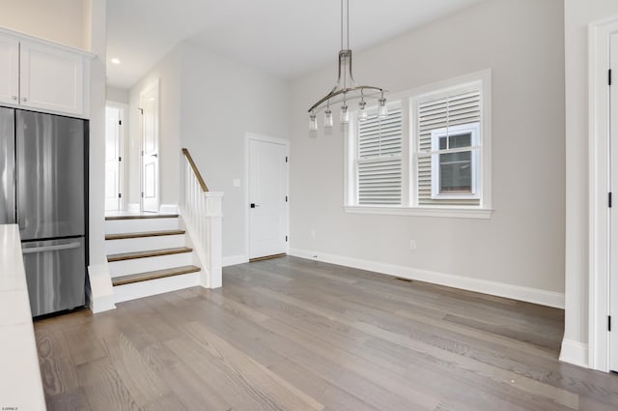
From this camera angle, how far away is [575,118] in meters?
2.05

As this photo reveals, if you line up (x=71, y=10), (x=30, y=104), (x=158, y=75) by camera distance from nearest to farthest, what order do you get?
(x=30, y=104) → (x=71, y=10) → (x=158, y=75)

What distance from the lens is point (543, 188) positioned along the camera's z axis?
309 centimetres

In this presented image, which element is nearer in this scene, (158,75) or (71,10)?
(71,10)

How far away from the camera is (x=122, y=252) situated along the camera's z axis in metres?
3.62

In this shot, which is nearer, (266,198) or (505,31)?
(505,31)

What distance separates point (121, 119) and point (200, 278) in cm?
430

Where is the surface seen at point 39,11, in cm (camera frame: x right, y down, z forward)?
(-265, -190, 306)

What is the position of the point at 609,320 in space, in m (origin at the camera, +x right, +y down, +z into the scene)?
(1.86, 0.71, 1.93)

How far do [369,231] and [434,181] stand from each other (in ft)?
3.76

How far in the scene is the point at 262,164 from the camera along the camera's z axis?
210 inches

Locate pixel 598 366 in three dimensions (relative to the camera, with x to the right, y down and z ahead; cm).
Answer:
(182, 101, 196)

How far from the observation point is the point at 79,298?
9.64ft

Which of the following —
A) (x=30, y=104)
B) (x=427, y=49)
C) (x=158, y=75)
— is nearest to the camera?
(x=30, y=104)

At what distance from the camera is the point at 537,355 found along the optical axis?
84.7 inches

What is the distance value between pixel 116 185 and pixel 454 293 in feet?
21.0

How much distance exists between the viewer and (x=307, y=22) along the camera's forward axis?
3.84 metres

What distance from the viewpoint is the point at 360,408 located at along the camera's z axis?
5.33 ft

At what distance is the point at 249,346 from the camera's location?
2285mm

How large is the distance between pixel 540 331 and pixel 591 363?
0.55 meters

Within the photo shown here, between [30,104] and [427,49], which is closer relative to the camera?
[30,104]

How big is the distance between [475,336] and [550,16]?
10.0 ft

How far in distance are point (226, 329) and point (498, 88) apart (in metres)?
3.62
